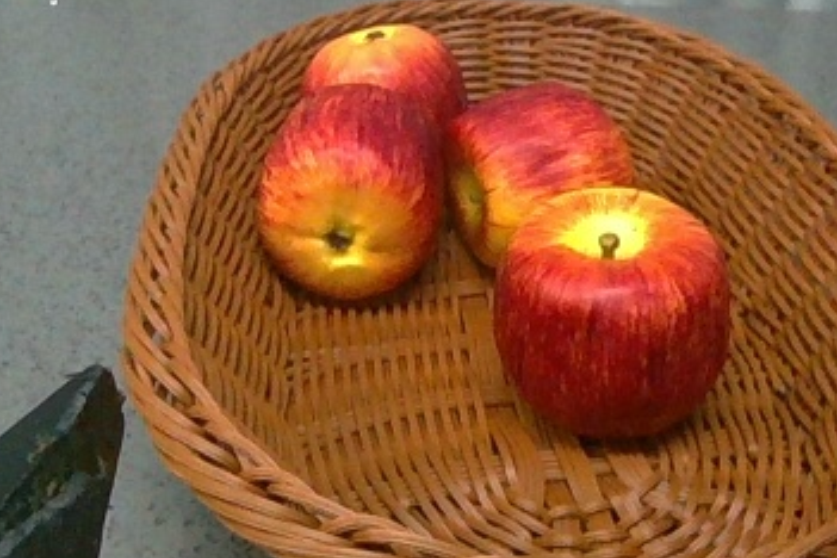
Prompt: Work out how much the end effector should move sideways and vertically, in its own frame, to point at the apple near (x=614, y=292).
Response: 4.2 cm to the right; 7.8 cm down

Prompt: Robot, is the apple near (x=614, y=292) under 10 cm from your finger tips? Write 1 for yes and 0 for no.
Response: 0

